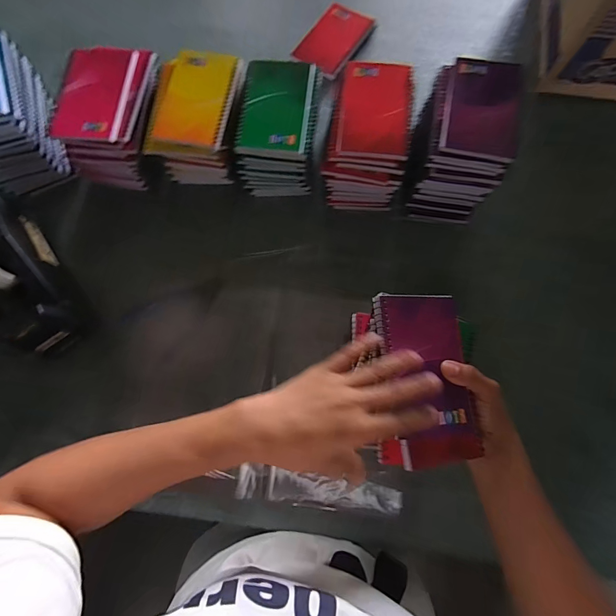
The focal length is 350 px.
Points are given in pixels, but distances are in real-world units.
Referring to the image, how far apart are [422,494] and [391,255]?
0.989ft

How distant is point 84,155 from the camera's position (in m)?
0.445

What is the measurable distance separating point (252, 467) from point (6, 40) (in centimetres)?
61.9

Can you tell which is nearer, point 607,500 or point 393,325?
point 393,325

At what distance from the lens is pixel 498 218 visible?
522 mm

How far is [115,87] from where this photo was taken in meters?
0.433

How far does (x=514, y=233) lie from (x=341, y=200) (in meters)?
0.255

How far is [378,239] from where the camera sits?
0.493m

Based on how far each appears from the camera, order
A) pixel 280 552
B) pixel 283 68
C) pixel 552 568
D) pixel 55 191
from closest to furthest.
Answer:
pixel 552 568 < pixel 280 552 < pixel 283 68 < pixel 55 191

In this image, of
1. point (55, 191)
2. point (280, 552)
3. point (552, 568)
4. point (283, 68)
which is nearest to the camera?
point (552, 568)

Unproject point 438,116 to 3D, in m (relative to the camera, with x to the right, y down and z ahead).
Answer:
(0.152, -0.224, 0.412)

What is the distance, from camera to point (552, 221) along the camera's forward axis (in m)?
0.473

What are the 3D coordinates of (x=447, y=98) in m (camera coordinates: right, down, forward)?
(0.165, -0.247, 0.415)

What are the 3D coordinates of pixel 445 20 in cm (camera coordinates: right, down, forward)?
(22.9, -47.9, 58.6)

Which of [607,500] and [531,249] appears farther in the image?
[531,249]

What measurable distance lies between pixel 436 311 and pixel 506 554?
229 mm

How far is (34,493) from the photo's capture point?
251mm

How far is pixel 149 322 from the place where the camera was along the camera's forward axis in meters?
0.457

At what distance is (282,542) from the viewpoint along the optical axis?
38.7 centimetres

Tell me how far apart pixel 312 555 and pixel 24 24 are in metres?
0.995

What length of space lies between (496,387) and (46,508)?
14.79 inches

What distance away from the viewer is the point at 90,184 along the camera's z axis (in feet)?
1.684

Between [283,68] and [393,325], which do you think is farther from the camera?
[283,68]
